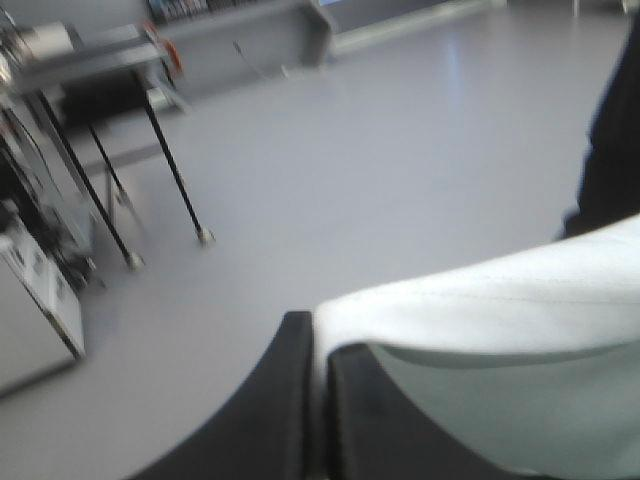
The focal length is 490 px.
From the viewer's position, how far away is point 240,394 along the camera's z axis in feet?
0.264

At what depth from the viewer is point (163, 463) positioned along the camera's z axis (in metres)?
0.061

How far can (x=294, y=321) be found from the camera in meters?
0.107

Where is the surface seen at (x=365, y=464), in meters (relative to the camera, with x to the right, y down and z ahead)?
(0.006, 0.030, 0.061)

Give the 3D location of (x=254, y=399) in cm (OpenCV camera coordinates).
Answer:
(-1.0, 2.9, 7.8)

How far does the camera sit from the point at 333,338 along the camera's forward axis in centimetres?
10.0

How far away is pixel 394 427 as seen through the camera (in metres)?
0.071

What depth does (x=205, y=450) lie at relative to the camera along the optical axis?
0.064 meters

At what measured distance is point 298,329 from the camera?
10.3cm

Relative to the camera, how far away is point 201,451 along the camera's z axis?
0.064 metres

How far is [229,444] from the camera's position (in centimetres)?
6.6

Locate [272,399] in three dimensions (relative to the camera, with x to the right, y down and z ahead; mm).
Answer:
(-7, 29, 79)
